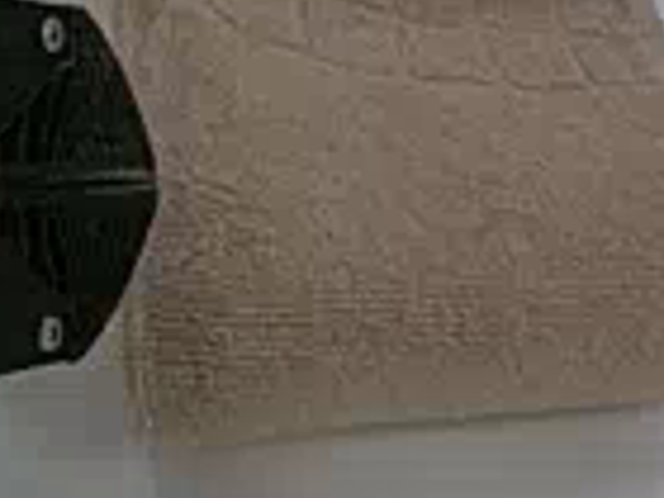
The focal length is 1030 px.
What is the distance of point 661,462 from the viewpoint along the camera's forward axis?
27.3 cm

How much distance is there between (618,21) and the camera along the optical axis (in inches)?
14.32

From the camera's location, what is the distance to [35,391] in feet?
0.833

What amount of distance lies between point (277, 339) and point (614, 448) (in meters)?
0.096

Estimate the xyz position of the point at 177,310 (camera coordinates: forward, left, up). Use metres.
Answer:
(0.249, 0.034, -0.014)

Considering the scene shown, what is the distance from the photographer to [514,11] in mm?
360

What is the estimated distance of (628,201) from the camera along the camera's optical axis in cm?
28.8

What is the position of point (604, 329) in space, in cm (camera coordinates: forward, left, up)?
(27.0, -7.3, -2.2)

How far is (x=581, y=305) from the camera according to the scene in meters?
0.270

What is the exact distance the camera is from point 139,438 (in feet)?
0.824

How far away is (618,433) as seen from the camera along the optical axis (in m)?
0.276

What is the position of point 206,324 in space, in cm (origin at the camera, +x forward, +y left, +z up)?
(24.8, 2.8, -1.7)

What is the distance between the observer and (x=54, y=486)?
0.241 metres
